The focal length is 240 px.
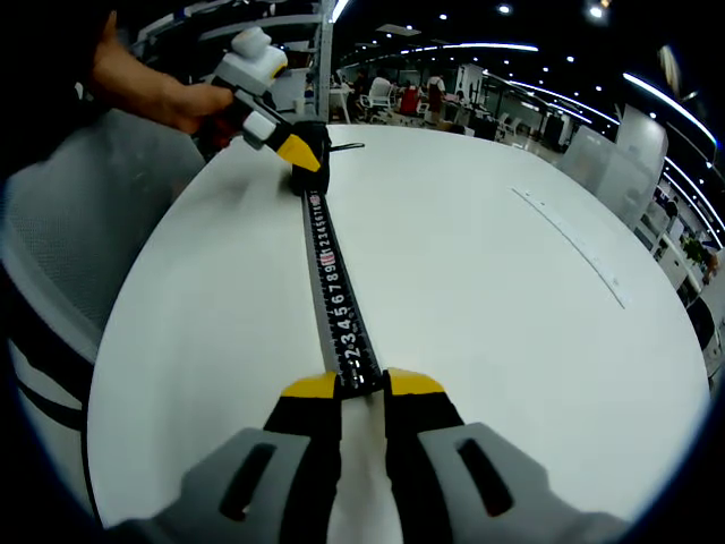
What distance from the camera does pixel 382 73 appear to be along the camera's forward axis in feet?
13.248

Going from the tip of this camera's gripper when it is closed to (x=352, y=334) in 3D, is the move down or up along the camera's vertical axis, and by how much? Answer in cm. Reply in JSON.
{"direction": "up", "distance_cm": 2.5}

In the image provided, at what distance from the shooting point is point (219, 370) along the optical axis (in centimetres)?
12.2

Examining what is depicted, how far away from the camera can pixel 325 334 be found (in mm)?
143

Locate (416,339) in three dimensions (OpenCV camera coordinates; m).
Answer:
(0.034, 0.044, 0.152)

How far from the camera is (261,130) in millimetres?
193

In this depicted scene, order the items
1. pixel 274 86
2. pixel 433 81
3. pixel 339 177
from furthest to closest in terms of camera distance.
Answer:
pixel 433 81 → pixel 274 86 → pixel 339 177

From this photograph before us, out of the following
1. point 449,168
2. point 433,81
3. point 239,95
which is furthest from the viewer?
point 433,81

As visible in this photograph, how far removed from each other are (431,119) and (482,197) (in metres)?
4.515

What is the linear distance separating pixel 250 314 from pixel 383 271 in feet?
0.357

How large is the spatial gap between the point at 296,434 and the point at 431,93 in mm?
5003

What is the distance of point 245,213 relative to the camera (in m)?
0.247

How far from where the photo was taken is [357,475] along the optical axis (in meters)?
0.089

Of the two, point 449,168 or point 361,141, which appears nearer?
point 449,168

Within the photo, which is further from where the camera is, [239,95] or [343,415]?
[239,95]

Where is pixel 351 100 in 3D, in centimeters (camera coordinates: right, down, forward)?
(-24.1, -301.3, 340.7)

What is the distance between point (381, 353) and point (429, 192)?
252 mm

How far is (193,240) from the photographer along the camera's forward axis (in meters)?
0.208

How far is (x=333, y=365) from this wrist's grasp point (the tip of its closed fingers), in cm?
2.4

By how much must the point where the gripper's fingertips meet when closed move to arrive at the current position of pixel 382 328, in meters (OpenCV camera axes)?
(0.007, -0.025, 0.032)

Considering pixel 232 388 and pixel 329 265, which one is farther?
pixel 329 265

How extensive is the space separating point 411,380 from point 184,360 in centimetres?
14.6

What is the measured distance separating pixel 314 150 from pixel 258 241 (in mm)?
126

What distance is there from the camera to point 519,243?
24.8 centimetres

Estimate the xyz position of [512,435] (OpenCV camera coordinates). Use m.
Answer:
(0.091, 0.101, 0.101)

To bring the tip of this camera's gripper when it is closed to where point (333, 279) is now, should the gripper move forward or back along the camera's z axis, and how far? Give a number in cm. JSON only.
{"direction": "forward", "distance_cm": 4.4}

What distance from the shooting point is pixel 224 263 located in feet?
0.619
